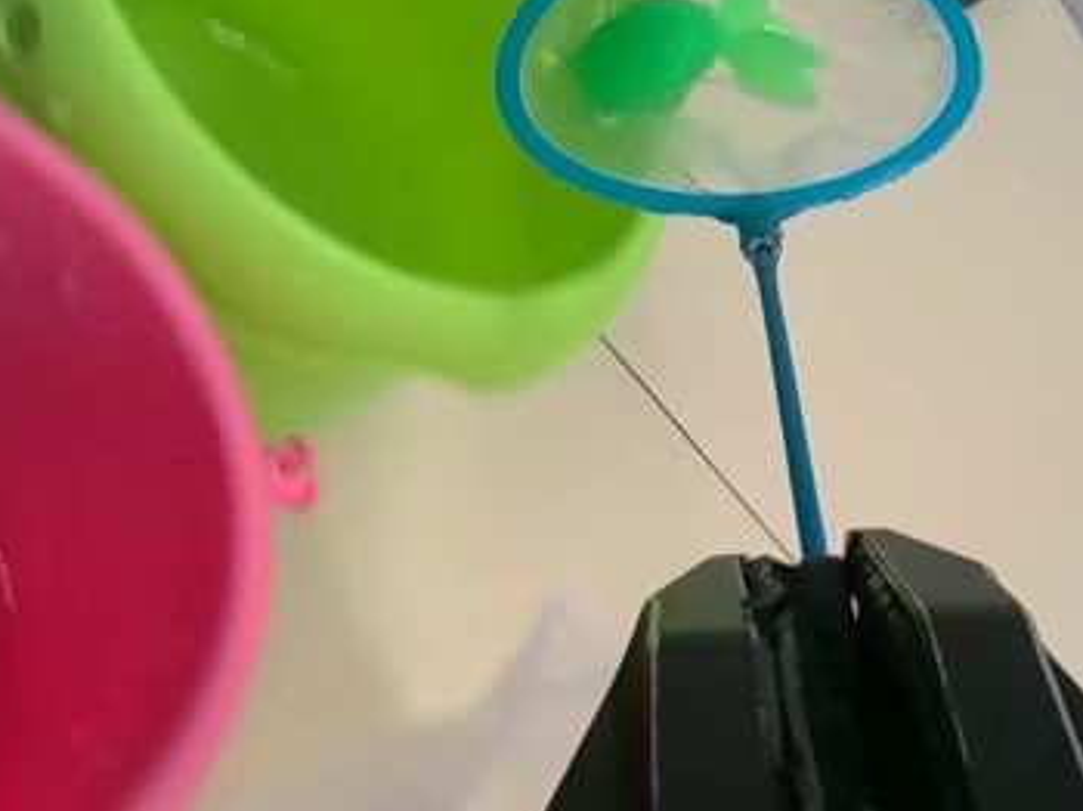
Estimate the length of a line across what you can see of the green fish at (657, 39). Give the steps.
Physical size: about 3.3 cm
Opposite edges: (581, 43), (792, 33)
Size in the image = sqrt((792 - 581)^2 + (43 - 33)^2) = 211 px
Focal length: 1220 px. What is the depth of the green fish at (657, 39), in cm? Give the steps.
Distance from the camera = focal length * physical size / size in the image = 1220 * 3.3 / 211 = 19.1 cm
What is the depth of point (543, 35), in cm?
18.8
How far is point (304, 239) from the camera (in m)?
0.165
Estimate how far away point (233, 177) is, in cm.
16.0
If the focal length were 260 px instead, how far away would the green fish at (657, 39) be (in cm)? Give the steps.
Distance from the camera = focal length * physical size / size in the image = 260 * 3.3 / 211 = 4.1 cm
